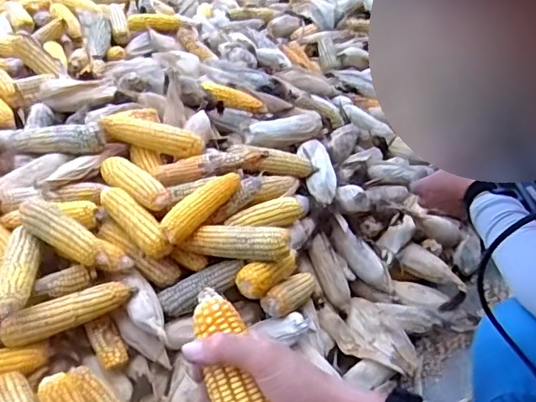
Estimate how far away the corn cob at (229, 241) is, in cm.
88.2
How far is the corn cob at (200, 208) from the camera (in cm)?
90.2
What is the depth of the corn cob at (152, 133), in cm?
102.8
